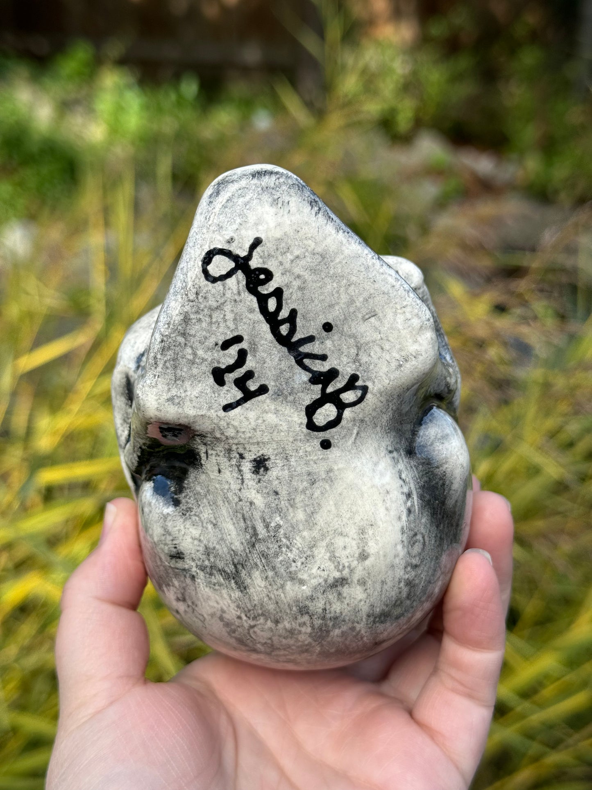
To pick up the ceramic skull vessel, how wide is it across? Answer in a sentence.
My estimate is 8.7 cm.

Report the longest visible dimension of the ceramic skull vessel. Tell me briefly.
close to 13.0 cm

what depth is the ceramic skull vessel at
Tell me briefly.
Somewhere near 27.8 cm.

